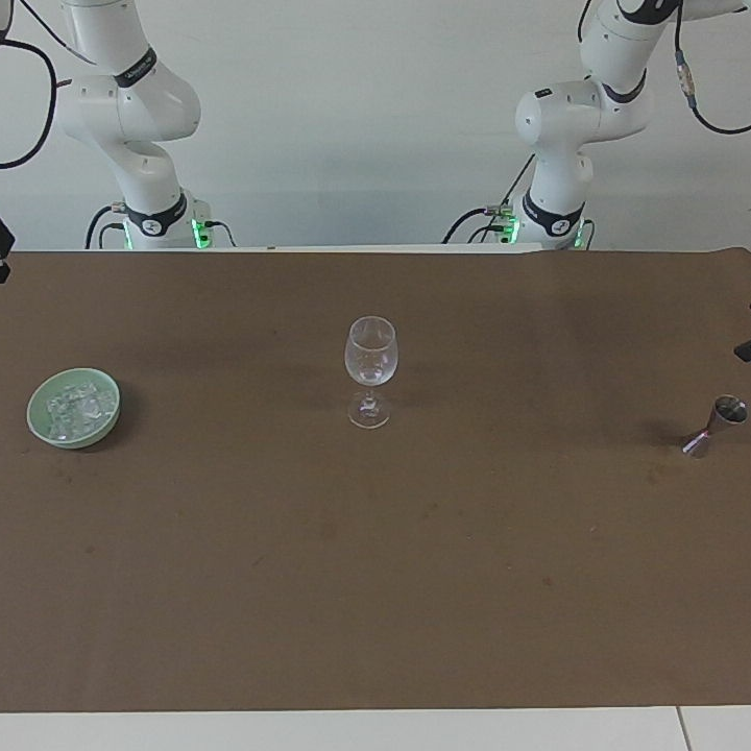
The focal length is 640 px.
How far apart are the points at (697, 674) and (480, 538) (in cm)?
31.1
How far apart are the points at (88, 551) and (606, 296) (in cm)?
96.8
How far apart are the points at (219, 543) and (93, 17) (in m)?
0.804
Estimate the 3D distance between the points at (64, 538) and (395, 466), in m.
0.487
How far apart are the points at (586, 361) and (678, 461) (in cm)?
21.7
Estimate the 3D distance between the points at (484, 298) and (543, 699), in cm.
67.1
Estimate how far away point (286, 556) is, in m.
0.895
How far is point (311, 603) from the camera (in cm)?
85.8
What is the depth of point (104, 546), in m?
0.898
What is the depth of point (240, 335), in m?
1.125
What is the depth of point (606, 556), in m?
0.901
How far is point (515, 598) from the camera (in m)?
0.867
